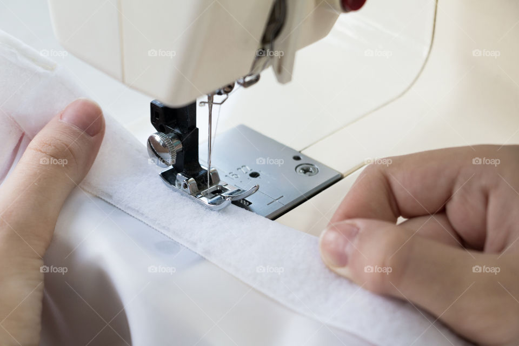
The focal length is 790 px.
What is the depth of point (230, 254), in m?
0.222
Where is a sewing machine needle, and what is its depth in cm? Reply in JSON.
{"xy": [209, 140], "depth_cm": 24.1}
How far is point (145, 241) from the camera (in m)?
0.228
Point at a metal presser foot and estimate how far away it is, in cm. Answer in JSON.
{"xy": [186, 158], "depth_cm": 24.6}
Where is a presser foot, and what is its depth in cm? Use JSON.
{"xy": [206, 193], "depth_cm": 24.4}
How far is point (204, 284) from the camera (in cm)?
21.6
